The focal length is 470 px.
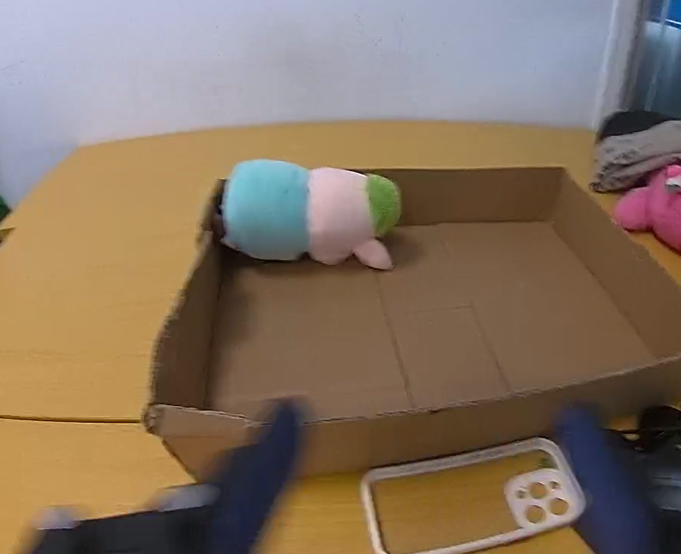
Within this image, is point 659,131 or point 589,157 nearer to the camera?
point 659,131

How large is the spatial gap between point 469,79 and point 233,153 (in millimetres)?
549

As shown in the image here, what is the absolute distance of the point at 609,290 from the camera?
456 millimetres

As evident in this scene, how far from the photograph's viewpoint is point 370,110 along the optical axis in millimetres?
995

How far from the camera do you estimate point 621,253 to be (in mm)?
431

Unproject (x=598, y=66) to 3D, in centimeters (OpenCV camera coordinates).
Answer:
(61.9, -53.7, 94.2)

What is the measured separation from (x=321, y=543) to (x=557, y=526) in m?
0.161

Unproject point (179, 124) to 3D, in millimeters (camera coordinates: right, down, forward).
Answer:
(-378, -338, 974)

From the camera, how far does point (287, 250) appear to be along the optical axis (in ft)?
1.581

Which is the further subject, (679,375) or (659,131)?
(659,131)

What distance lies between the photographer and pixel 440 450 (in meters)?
0.302

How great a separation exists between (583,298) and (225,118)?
2.728ft

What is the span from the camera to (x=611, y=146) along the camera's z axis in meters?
0.713

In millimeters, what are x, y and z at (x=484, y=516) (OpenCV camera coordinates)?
(92, 164, 275)

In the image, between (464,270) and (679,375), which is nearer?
(679,375)

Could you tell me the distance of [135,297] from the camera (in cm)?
48.9

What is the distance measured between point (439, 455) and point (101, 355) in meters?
0.332

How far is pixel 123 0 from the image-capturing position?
2.605ft

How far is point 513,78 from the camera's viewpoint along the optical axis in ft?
3.157

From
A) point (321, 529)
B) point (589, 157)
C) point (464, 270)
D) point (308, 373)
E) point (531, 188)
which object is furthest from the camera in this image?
point (589, 157)

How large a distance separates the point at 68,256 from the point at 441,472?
0.547m

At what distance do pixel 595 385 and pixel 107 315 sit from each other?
18.57 inches

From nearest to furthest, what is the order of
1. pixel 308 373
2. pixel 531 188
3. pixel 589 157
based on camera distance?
pixel 308 373
pixel 531 188
pixel 589 157
